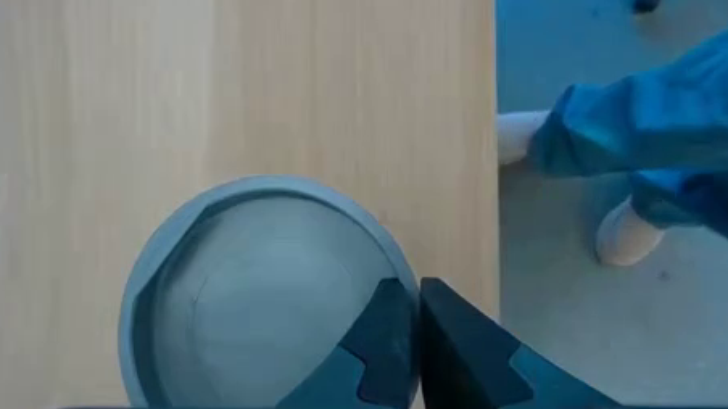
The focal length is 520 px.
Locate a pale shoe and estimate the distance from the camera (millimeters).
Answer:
(628, 232), 1097 millimeters

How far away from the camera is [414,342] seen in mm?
86

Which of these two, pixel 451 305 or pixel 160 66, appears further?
pixel 160 66

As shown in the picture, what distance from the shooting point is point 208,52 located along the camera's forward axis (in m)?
0.197

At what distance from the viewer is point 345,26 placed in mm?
202

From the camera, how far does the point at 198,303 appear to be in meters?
0.116

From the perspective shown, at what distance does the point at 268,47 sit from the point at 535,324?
1.099 m

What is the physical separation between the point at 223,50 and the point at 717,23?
1.451 meters

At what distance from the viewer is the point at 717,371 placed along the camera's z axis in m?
1.181

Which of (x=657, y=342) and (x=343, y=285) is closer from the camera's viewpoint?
(x=343, y=285)

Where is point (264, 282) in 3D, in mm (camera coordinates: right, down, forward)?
(-22, 17, 116)

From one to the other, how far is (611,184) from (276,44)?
1166mm

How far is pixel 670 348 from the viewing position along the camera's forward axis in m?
1.177

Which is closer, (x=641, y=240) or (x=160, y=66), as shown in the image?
(x=160, y=66)

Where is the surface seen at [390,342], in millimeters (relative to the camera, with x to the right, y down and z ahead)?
(4, 20, 75)

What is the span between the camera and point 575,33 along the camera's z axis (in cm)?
123.5

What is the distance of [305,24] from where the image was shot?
0.201 m

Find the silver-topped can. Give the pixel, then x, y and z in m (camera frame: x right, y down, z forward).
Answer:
(260, 295), at (-0.023, 0.020, 0.116)

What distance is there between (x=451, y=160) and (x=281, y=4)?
8.9 centimetres
